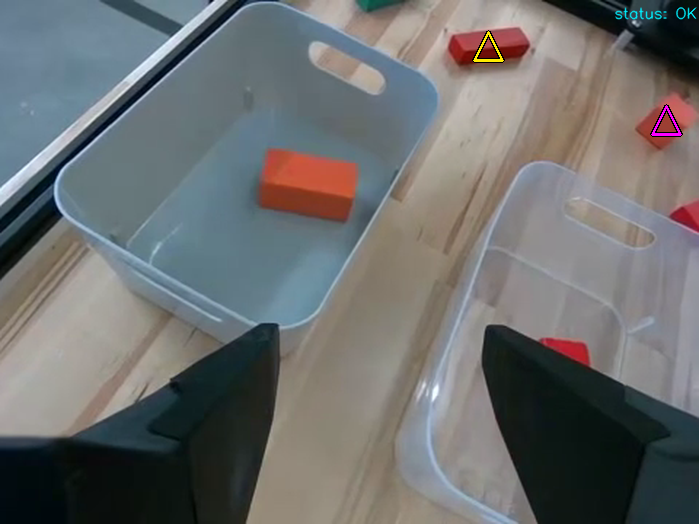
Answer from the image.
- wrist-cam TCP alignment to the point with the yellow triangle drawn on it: Right: 12.0 centimeters, then up: 10.0 centimeters
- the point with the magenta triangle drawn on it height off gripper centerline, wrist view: Up: 3.6 centimeters
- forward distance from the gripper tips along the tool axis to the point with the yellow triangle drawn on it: 38.3 centimeters
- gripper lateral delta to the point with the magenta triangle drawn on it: Right: 27.5 centimeters
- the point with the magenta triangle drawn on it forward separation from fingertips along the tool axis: 34.3 centimeters
